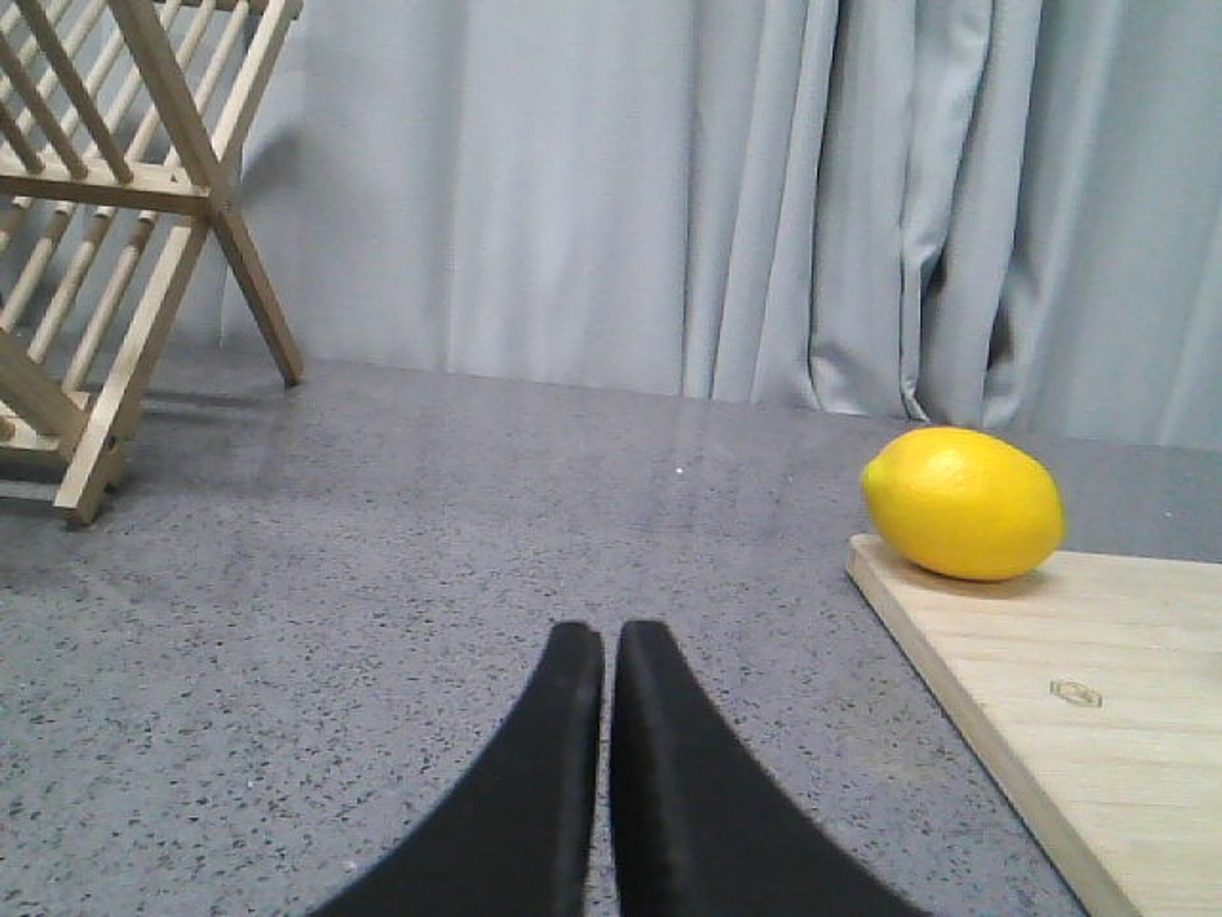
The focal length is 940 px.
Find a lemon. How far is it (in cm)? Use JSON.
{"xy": [963, 505], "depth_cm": 38.8}
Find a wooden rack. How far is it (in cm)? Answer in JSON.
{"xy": [105, 232], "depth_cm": 51.7}
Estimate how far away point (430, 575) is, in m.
0.405
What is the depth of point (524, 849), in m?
0.068
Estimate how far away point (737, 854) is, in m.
0.068
